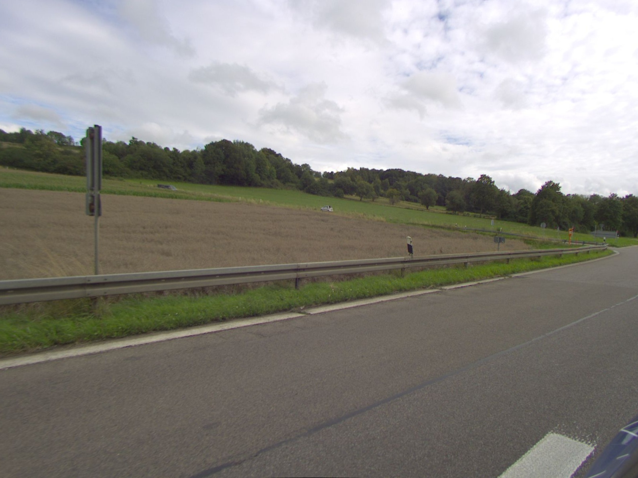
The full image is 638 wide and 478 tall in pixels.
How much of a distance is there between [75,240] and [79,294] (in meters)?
20.8

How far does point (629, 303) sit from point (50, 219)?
3556cm

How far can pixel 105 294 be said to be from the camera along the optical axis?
591 cm

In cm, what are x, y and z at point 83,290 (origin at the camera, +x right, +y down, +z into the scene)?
(-337, 71, 564)

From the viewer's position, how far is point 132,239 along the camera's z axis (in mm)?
25778

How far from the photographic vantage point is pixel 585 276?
569 inches

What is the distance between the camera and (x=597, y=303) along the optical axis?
886 cm

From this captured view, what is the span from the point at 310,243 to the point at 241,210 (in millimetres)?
28369

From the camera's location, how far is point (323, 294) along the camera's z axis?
824 cm

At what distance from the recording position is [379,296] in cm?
906

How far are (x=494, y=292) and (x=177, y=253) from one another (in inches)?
631

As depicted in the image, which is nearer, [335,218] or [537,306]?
[537,306]

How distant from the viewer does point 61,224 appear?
30.1m

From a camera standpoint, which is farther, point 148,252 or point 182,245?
point 182,245

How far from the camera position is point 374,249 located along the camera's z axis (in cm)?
3028

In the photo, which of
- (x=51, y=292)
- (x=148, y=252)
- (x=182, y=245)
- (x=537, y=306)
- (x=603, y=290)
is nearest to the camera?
(x=51, y=292)

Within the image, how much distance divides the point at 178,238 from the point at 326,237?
49.2 feet

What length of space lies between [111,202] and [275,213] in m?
22.8

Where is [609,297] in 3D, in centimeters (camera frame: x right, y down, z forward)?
(707, 137, 974)

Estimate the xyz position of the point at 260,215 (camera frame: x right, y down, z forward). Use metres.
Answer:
(-8.23, -3.25, 56.06)

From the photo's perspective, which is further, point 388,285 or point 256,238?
point 256,238

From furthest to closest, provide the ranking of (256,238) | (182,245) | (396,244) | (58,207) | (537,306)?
(58,207)
(396,244)
(256,238)
(182,245)
(537,306)

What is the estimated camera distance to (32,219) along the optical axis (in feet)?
99.9
